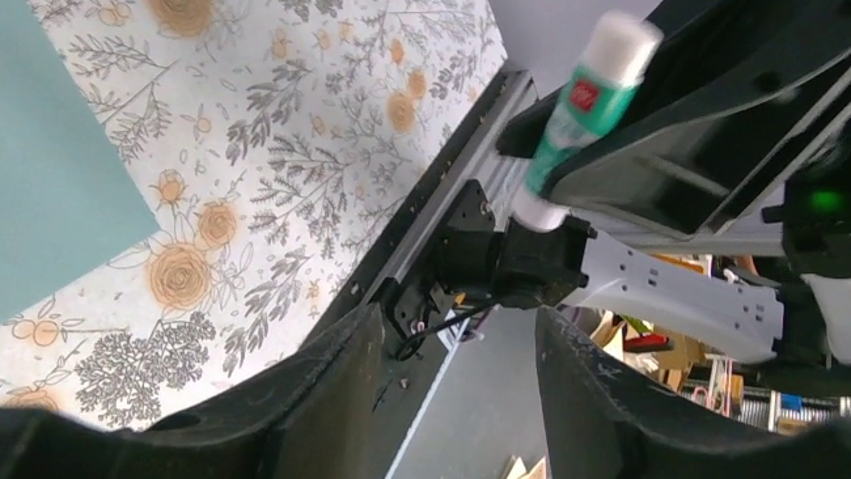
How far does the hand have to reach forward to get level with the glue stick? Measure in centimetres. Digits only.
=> 6.0
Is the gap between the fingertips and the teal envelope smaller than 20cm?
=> No.
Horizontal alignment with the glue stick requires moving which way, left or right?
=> right
